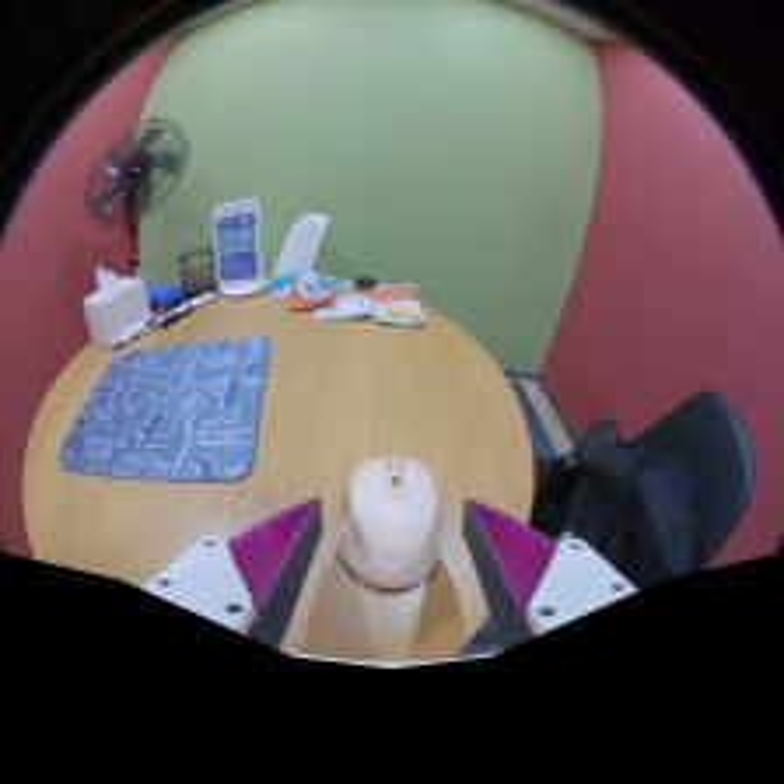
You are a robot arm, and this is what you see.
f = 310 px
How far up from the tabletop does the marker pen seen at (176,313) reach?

16 mm

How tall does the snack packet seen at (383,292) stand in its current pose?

23 mm

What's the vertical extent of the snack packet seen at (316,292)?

36 mm

